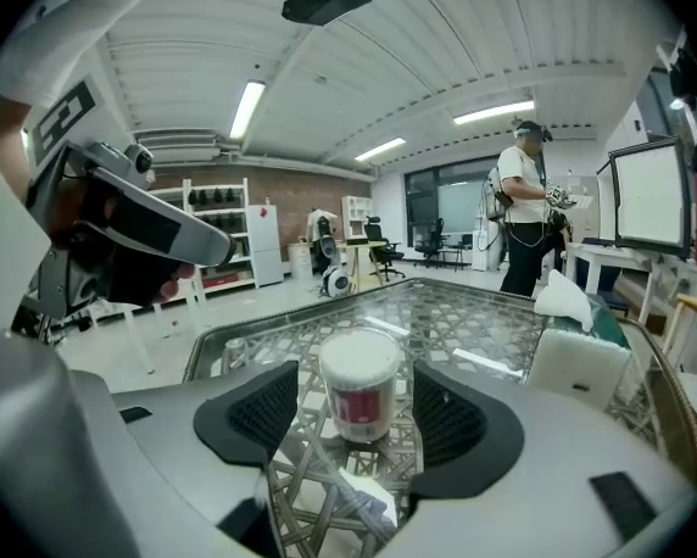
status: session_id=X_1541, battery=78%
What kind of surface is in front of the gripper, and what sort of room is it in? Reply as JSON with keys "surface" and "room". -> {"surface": "glass-topped table with a woven lattice under the glass", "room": "lab or workshop-style indoor space"}
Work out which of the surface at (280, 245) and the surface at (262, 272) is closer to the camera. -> surface at (262, 272)
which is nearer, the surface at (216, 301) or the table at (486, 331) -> table at (486, 331)
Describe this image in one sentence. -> A gripper's two black-padded jaws sit either side of a white container with a red label, with another gripper at the left and a person standing in the background.
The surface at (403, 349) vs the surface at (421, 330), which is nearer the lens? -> surface at (403, 349)
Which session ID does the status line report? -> The session ID is X_1541.
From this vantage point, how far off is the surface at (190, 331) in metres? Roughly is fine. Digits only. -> 1.5
